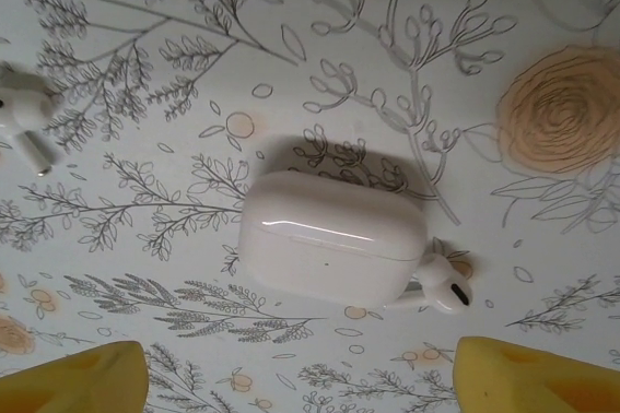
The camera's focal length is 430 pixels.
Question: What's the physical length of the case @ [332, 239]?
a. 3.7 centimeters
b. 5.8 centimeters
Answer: b.

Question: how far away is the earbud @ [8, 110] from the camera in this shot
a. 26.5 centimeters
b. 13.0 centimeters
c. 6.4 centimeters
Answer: b.

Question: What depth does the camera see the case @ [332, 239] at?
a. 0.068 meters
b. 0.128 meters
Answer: b.

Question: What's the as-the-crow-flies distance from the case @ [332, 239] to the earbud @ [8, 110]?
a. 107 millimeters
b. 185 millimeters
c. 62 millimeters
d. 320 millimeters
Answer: a.

